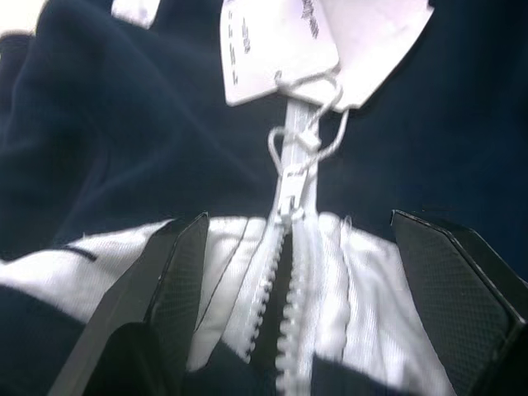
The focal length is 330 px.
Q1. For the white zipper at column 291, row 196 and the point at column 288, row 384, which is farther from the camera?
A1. The white zipper at column 291, row 196.

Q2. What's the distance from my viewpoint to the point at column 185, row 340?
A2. Around 0.074 meters.

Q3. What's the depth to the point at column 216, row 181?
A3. Around 0.114 meters.

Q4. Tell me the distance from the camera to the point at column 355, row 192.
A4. Around 0.111 meters.

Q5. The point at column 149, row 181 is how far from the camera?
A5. Around 0.110 meters.

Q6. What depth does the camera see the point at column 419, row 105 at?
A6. Around 0.120 meters.

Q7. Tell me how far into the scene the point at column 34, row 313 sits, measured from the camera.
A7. Around 0.069 meters.

